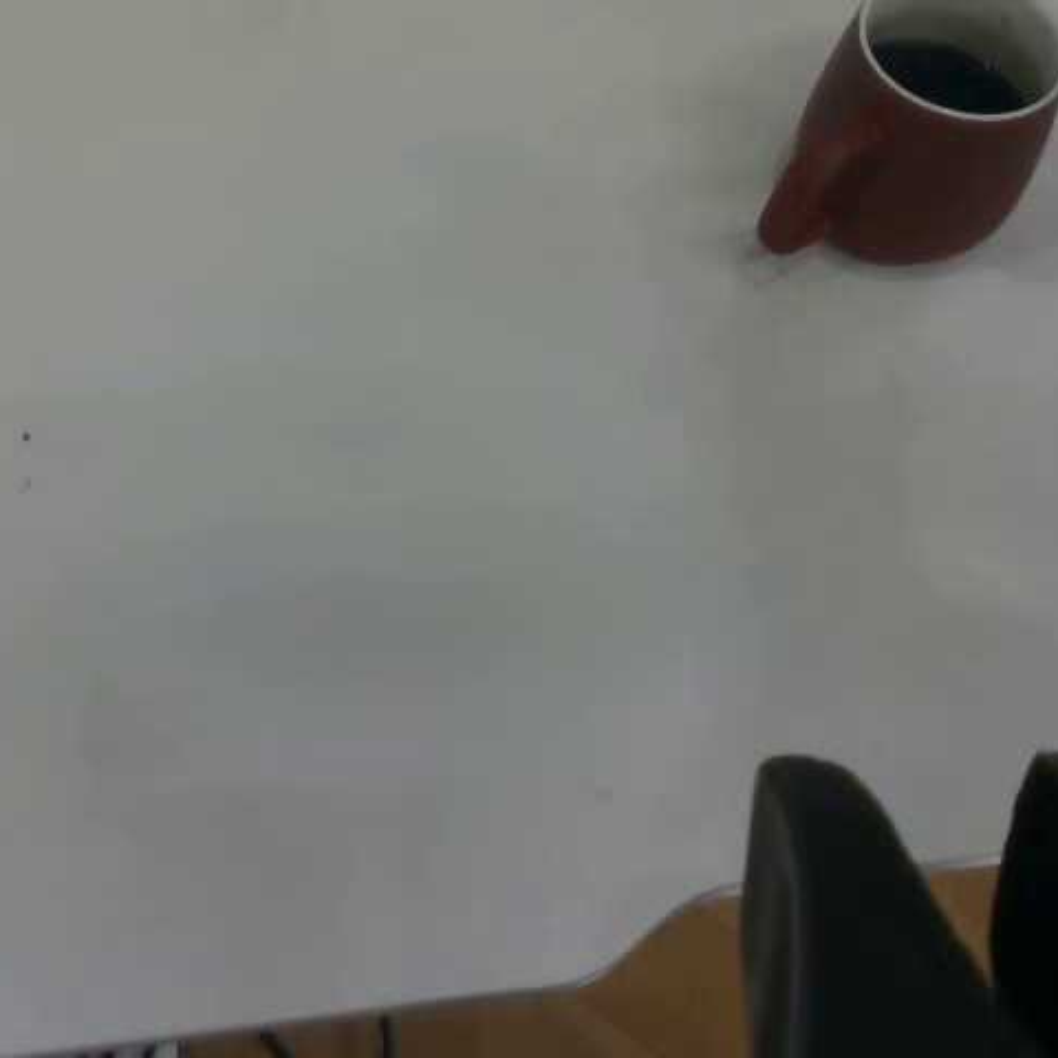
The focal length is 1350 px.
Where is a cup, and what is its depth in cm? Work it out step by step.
Position in the image: (920, 155)
Endpoints: (814, 90), (1030, 179)
Span in pixels = sqrt((1030 - 814)**2 + (179 - 90)**2) = 234 px
Physical span ~ 8.9 cm
Distance = focal length * physical span / span in pixels = 1350 * 8.9 / 234 = 51.3 cm
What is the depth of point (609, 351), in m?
0.55
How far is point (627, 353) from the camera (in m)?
0.55
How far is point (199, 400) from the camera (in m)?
0.54
